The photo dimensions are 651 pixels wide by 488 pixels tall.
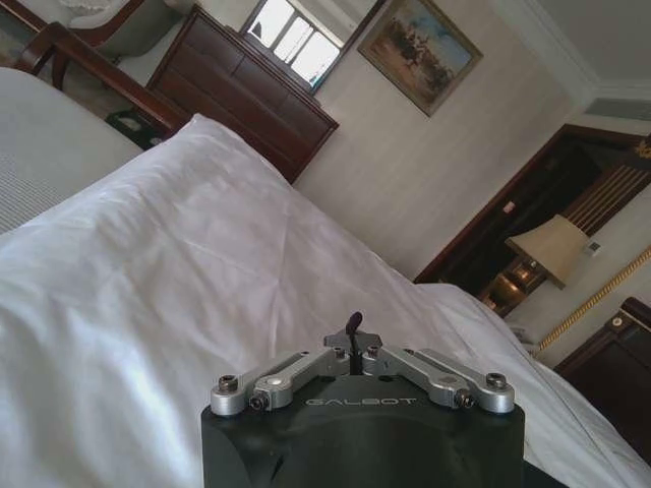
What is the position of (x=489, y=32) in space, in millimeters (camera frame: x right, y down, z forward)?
(1239, -1662, 3037)

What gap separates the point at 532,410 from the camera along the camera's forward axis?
3.556 ft

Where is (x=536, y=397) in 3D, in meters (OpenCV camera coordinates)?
(0.597, 0.421, 1.138)

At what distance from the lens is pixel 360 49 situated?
2.999m

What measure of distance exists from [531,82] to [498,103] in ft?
0.966

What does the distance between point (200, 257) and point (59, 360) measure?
303 mm

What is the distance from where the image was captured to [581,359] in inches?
79.70

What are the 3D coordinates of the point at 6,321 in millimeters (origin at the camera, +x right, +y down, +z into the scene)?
(-258, 58, 320)

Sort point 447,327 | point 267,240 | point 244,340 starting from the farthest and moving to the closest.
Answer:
point 447,327 → point 267,240 → point 244,340

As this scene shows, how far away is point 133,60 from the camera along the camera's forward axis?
2830 millimetres

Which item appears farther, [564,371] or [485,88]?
[485,88]

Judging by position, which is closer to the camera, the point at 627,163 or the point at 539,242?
the point at 539,242

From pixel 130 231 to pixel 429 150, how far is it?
10.299 feet

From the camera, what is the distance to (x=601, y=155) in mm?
3059

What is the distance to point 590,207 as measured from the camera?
2.602 meters

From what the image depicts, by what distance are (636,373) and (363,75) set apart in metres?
2.554

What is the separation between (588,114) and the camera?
3171mm

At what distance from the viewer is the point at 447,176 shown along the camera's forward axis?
3.459 meters

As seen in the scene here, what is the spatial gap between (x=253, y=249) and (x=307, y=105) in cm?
217.8

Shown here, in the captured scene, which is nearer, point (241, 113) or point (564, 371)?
point (564, 371)

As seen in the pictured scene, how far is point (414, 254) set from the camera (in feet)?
12.218

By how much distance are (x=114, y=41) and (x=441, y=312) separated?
91.80 inches

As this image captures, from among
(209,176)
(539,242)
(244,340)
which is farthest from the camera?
(539,242)
